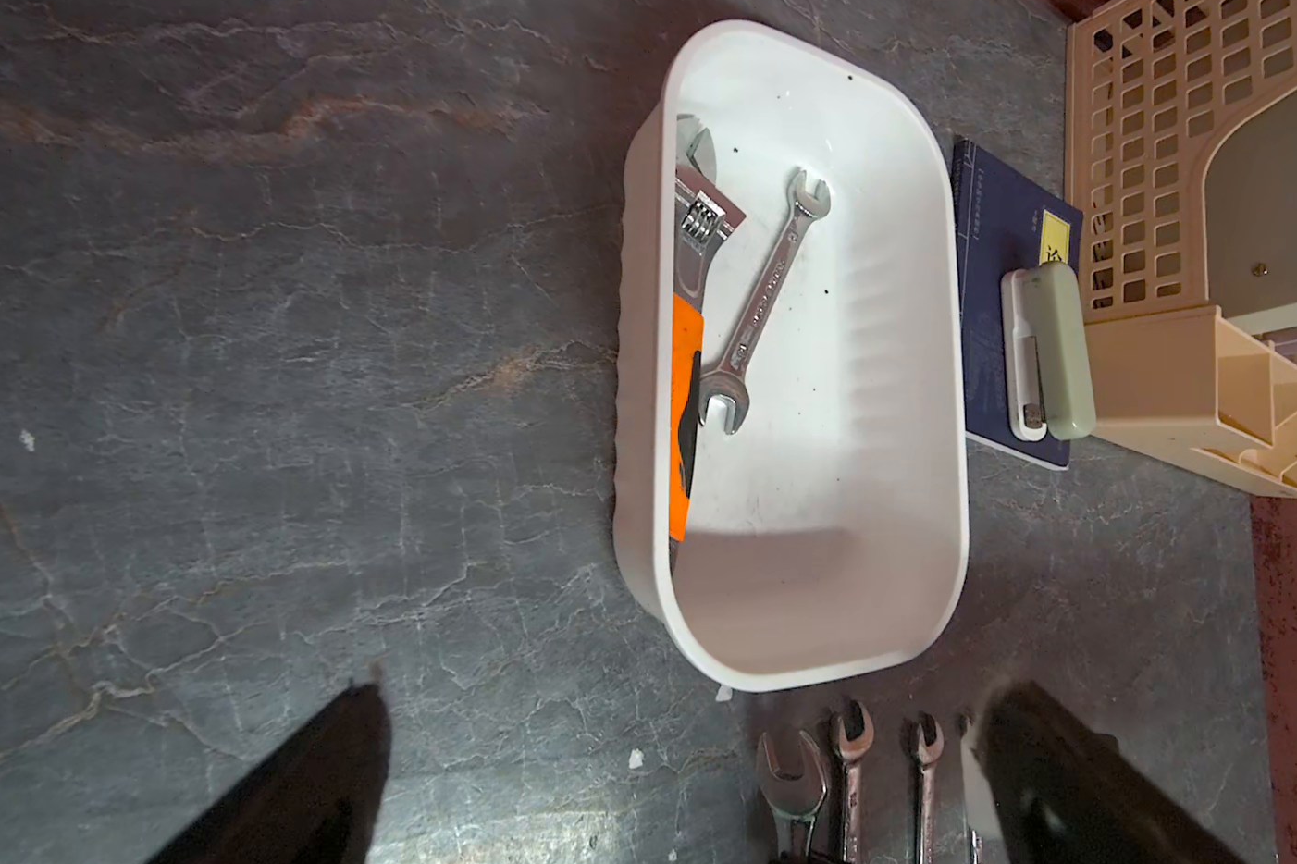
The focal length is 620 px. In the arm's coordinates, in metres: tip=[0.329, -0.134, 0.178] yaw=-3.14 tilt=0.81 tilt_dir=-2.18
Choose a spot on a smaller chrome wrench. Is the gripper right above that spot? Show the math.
Smaller chrome wrench: pixel (851, 746)
Spot straight below the gripper: (458, 567)
Error right in the picture ~ 0.196 m
Error up in the picture ~ -0.096 m
Picture right, in the arm's axes = (cos(yaw), sin(yaw)) = (cos(-3.14), sin(-3.14)) = (-1.000, -0.002)
Picture up, in the arm's axes = (-sin(yaw), cos(yaw)) = (0.002, -1.000)
Move = error right * picture right + error up * picture up = 0.196 * (-1.000, -0.002) + (-0.096) * (0.002, -1.000) = (-0.196, 0.096) m
Target = tip + move = (0.329, -0.134) + (-0.196, 0.096) = (0.133, -0.038) m
Distance to move = sqrt((-0.196)**2 + 0.096**2) = 0.218 m
Lined up (within 0.02 m)? 0.218 >= 0.02, so no
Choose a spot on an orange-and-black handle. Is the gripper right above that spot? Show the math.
Orange-and-black handle: pixel (690, 327)
Spot straight below the gripper: (458, 567)
Error right in the picture ~ 0.093 m
Error up in the picture ~ 0.095 m
Picture right, in the arm's axes = (cos(yaw), sin(yaw)) = (cos(-3.14), sin(-3.14)) = (-1.000, -0.002)
Picture up, in the arm's axes = (-sin(yaw), cos(yaw)) = (0.002, -1.000)
Move = error right * picture right + error up * picture up = 0.093 * (-1.000, -0.002) + 0.095 * (0.002, -1.000) = (-0.093, -0.095) m
Target = tip + move = (0.329, -0.134) + (-0.093, -0.095) = (0.236, -0.229) m
Distance to move = sqrt((-0.093)**2 + (-0.095)**2) = 0.133 m
Lined up (within 0.02 m)? 0.133 >= 0.02, so no
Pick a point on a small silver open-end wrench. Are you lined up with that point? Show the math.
Small silver open-end wrench: pixel (808, 195)
Spot straight below the gripper: (458, 567)
Error right in the picture ~ 0.171 m
Error up in the picture ~ 0.174 m
Picture right, in the arm's axes = (cos(yaw), sin(yaw)) = (cos(-3.14), sin(-3.14)) = (-1.000, -0.002)
Picture up, in the arm's axes = (-sin(yaw), cos(yaw)) = (0.002, -1.000)
Move = error right * picture right + error up * picture up = 0.171 * (-1.000, -0.002) + 0.174 * (0.002, -1.000) = (-0.171, -0.174) m
Target = tip + move = (0.329, -0.134) + (-0.171, -0.174) = (0.158, -0.308) m
Distance to move = sqrt((-0.171)**2 + (-0.174)**2) = 0.244 m
Lined up (within 0.02 m)? 0.244 >= 0.02, so no
